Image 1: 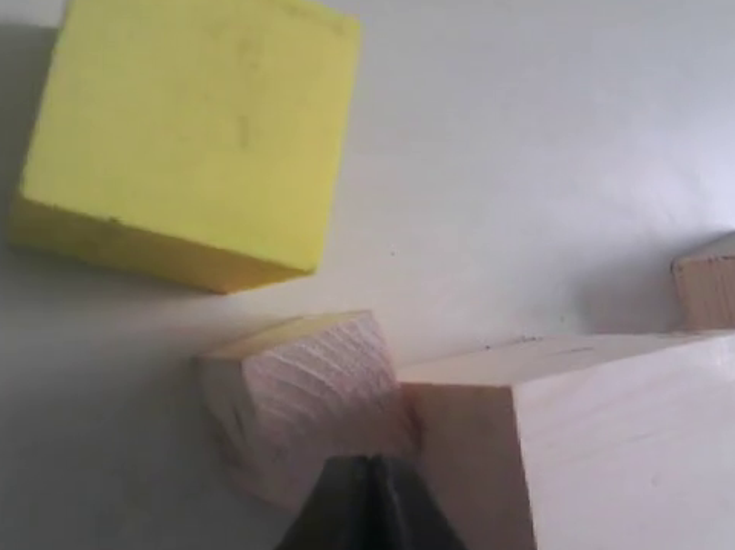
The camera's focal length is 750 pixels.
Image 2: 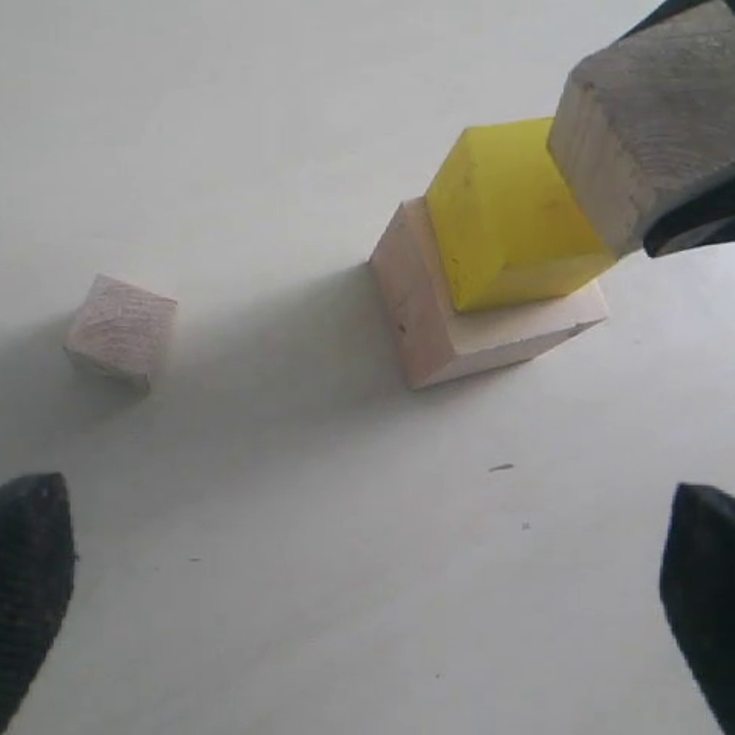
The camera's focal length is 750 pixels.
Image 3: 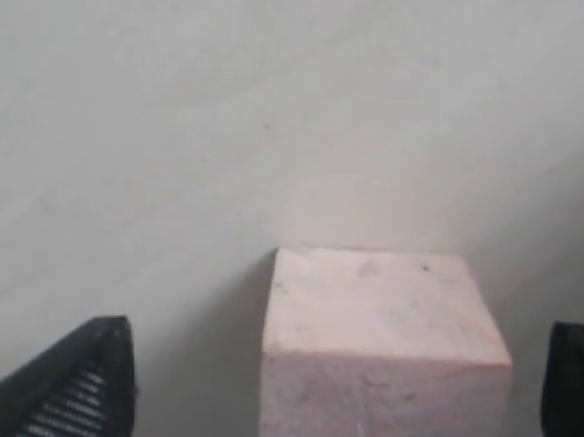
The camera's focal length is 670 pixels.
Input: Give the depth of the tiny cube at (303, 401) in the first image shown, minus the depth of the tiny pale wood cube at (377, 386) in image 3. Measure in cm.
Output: 7.7
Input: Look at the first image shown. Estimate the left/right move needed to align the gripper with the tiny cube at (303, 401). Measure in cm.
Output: left by 1.7
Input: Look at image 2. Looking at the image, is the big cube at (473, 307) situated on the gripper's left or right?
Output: right
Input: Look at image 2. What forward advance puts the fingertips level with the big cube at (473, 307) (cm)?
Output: 21.2
